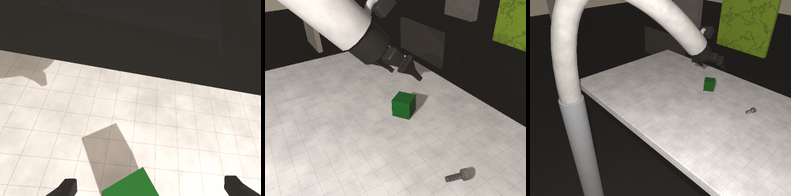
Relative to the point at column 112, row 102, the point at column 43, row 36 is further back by 36.4 inches.
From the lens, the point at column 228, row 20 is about 64.2 inches away.
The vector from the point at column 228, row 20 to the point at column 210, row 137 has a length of 69.1 inches.
